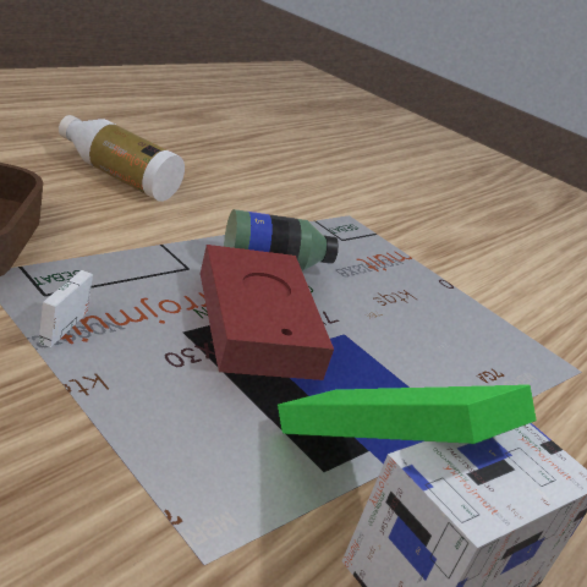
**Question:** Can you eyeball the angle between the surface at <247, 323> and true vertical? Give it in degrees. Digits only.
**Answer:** 90

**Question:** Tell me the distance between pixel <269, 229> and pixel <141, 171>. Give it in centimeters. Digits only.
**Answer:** 18.9

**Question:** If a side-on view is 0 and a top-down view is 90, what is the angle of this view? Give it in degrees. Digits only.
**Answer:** 29

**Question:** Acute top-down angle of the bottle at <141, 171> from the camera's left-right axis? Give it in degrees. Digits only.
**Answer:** 31

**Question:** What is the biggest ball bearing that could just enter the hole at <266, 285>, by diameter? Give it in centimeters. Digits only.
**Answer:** 4.8

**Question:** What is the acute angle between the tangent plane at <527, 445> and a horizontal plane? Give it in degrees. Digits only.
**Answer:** 0

